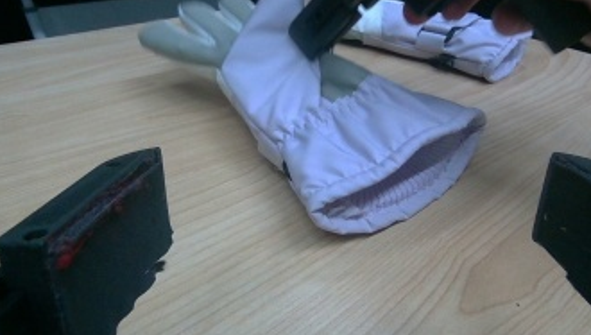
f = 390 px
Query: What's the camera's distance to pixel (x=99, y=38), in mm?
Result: 431
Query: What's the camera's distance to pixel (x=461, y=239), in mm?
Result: 177
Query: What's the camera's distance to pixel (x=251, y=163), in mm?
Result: 230
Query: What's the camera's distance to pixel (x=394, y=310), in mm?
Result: 148
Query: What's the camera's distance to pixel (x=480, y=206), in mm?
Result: 195
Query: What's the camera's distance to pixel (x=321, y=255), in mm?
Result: 172
